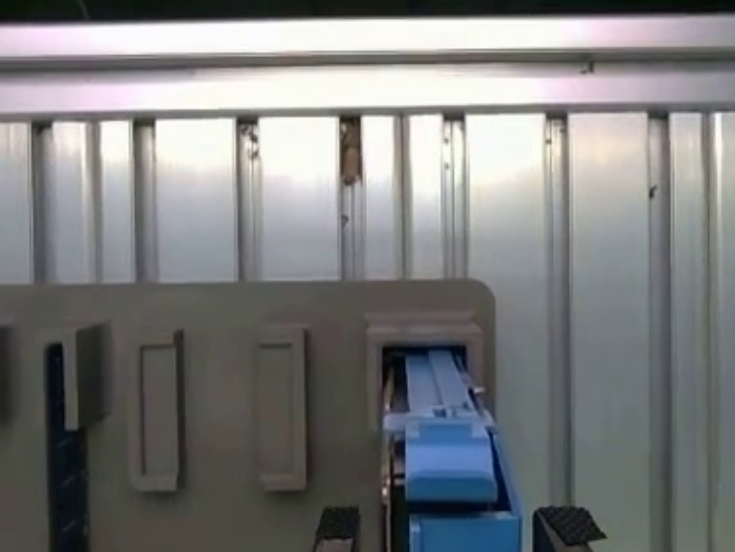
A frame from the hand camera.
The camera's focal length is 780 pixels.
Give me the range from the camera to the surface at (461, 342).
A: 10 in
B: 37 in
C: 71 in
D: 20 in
A
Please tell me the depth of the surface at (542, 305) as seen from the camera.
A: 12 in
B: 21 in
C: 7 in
A
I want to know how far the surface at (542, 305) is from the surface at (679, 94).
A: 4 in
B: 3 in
A
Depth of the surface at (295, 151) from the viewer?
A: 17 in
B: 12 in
B
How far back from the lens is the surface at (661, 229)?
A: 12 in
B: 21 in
A
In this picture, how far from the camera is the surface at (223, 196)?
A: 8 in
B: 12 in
B
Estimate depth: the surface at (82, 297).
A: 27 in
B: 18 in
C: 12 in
C
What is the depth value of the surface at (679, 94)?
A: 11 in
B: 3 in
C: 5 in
A
